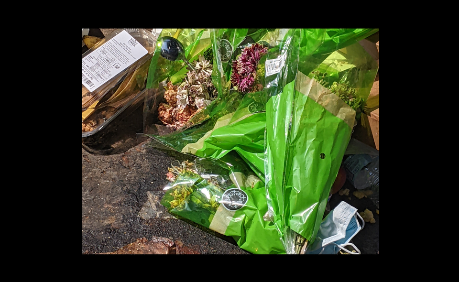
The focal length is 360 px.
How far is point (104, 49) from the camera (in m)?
0.994
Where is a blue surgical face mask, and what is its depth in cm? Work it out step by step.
Pixel: (337, 231)
Endpoints: (316, 254), (356, 209)
Size in pixels = sqrt((356 - 316)**2 + (254 - 209)**2) = 60 px
Physical size ~ 12.6 cm
Depth = focal length * physical size / size in pixels = 360 * 12.6 / 60 = 75.6 cm
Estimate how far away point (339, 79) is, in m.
0.707
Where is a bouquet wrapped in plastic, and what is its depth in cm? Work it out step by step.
Pixel: (288, 120)
Endpoints: (286, 252), (313, 30)
Size in pixels = sqrt((313 - 286)**2 + (252 - 30)**2) = 224 px
Physical size ~ 44.1 cm
Depth = focal length * physical size / size in pixels = 360 * 44.1 / 224 = 70.9 cm
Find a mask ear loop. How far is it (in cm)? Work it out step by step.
Pixel: (351, 244)
Endpoints: (345, 252), (363, 218)
Size in pixels = sqrt((363 - 345)**2 + (252 - 218)**2) = 38 px
Physical size ~ 7.9 cm
Depth = focal length * physical size / size in pixels = 360 * 7.9 / 38 = 74.8 cm
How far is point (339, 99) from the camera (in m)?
0.681
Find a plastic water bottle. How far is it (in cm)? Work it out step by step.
Pixel: (364, 174)
Endpoints: (355, 155), (378, 208)
Size in pixels = sqrt((378 - 355)**2 + (208 - 155)**2) = 58 px
Physical size ~ 13.2 cm
Depth = focal length * physical size / size in pixels = 360 * 13.2 / 58 = 81.9 cm
